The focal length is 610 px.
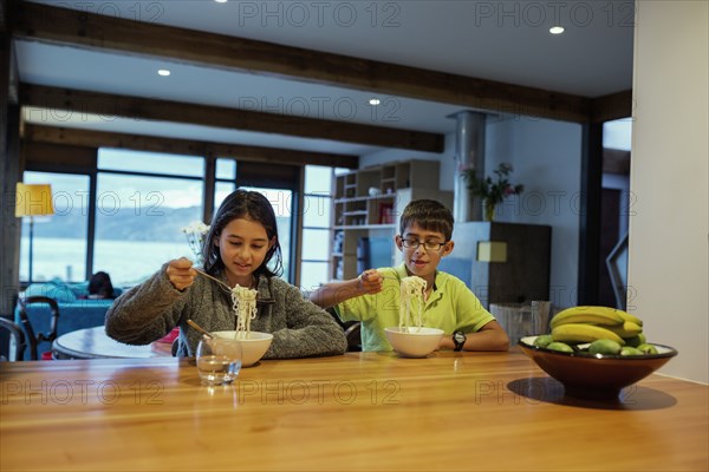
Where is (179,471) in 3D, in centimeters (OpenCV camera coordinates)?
(-21, 28, 72)

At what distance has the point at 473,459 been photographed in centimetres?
82

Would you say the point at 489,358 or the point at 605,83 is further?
the point at 605,83

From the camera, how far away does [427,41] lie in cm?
427

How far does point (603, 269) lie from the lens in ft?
21.3

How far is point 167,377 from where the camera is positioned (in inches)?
47.6

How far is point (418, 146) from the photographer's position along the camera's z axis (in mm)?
7426

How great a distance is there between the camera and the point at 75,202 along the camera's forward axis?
8.34m

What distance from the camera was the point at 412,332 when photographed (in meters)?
1.61

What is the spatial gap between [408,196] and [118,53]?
408 cm

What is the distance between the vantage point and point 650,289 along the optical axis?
1560 mm

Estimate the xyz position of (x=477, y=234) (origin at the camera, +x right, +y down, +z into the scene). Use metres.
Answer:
(1.14, -0.02, 5.63)

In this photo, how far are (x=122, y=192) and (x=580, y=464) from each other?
8534 mm

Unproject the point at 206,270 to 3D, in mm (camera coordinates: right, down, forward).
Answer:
(-413, 97, 1708)

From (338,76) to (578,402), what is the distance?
3.83 m

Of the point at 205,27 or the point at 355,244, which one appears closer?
the point at 205,27

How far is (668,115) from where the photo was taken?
1.54 metres

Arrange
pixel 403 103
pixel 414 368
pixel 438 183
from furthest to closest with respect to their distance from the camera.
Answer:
pixel 438 183
pixel 403 103
pixel 414 368

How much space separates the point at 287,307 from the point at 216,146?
743 cm

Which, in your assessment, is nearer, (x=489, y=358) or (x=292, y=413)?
(x=292, y=413)

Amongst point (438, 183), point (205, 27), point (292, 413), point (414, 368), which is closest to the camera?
point (292, 413)

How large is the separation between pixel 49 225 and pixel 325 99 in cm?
455

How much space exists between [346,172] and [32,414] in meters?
8.57
